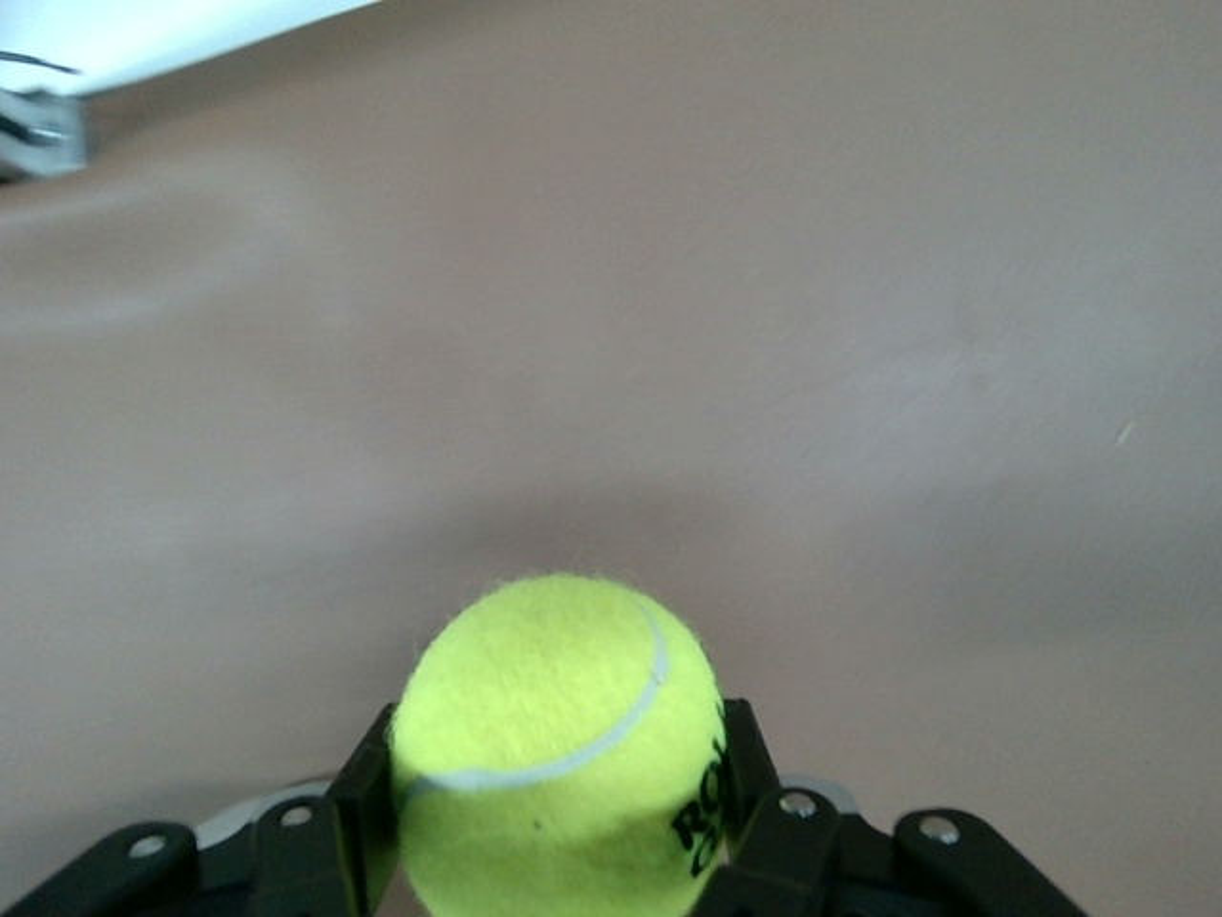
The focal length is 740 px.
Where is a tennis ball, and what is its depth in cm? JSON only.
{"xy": [558, 726], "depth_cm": 11.5}
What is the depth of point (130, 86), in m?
0.37
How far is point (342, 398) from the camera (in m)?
0.35
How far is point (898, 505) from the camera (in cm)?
31.8
